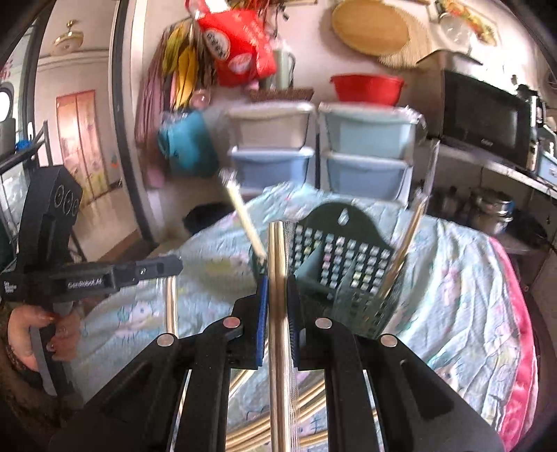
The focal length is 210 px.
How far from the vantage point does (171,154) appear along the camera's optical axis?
2.946 ft

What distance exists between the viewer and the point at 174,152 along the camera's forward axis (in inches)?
35.82

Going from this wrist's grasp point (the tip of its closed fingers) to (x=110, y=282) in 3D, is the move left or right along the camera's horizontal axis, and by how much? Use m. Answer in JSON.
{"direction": "left", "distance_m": 0.115}

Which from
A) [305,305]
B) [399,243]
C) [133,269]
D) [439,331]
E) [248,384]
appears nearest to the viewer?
[305,305]

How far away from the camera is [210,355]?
0.060m

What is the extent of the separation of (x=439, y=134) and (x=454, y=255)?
1.444 ft

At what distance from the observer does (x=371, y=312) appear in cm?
19.0

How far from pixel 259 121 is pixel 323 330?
0.762m

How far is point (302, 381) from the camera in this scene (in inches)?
7.90

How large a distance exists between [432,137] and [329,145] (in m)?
0.398

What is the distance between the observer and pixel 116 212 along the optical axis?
2.354 m

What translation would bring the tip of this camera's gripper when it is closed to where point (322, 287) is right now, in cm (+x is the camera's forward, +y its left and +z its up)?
(8.3, -4.6, -2.4)

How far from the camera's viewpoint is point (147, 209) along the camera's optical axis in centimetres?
137.4

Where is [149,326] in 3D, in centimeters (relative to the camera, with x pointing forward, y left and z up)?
(26.6, 19.8, -15.2)

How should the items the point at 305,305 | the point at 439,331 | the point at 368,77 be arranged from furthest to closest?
the point at 368,77 > the point at 439,331 > the point at 305,305

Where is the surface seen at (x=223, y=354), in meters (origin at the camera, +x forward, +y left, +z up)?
(0.062, 0.018, -0.042)

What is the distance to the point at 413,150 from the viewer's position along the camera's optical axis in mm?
613

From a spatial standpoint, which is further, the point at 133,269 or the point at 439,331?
the point at 439,331

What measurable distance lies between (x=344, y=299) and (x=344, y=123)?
1.938 feet

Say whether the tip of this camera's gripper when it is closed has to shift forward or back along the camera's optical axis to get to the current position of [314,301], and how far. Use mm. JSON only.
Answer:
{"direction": "back", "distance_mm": 33}

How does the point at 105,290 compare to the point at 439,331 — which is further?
the point at 439,331

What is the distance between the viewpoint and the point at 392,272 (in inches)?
8.29

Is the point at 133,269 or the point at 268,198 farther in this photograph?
the point at 268,198

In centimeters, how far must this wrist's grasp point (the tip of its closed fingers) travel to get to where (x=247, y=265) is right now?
26.4

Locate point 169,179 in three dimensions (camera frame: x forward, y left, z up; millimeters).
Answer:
(1282, 722, 329)

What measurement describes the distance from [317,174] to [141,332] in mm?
756

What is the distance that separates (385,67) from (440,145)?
0.515 meters
